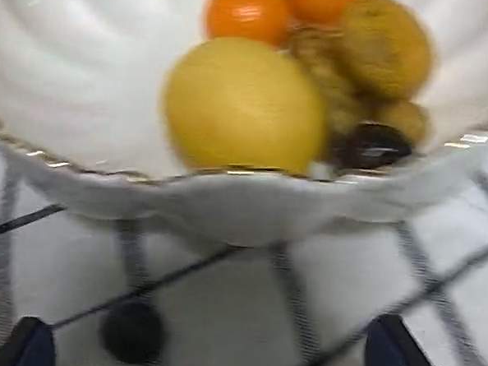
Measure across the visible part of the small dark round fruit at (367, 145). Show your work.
Real size ≈ 2.7 cm
Endpoints: (338, 145), (412, 145)
Size in pixels = 412 − 338 = 74 px
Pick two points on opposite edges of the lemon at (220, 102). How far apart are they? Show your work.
Real size ≈ 5.7 cm
Endpoints: (162, 99), (324, 109)
Size in pixels = √((324 − 162)² + (109 − 99)²) = 162 px
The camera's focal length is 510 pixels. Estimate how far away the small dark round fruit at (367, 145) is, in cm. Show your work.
Depth = focal length × real size ÷ size in pixels = 510 × 2.7 ÷ 74 = 18.6 cm
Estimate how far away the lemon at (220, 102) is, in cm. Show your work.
Depth = focal length × real size ÷ size in pixels = 510 × 5.7 ÷ 162 = 17.9 cm
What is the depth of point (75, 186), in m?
0.140
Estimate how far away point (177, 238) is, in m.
0.195
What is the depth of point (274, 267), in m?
0.183
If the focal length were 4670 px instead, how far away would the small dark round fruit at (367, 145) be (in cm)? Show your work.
Depth = focal length × real size ÷ size in pixels = 4670 × 2.7 ÷ 74 = 170.4 cm
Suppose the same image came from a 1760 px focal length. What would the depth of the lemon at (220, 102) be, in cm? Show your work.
Depth = focal length × real size ÷ size in pixels = 1760 × 5.7 ÷ 162 = 61.9 cm
